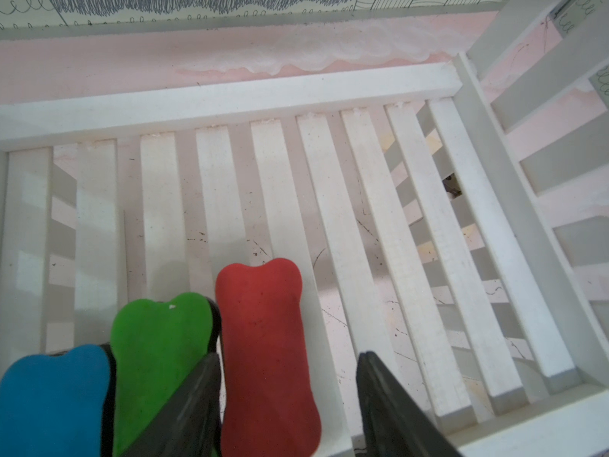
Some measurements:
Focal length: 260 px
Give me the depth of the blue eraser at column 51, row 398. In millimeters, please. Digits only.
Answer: 87
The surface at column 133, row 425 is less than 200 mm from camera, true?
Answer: yes
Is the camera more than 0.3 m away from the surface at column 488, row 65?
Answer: no
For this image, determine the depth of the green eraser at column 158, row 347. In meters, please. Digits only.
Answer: 0.096
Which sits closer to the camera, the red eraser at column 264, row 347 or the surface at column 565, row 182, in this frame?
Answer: red eraser at column 264, row 347
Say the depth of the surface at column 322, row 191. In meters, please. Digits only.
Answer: 0.147
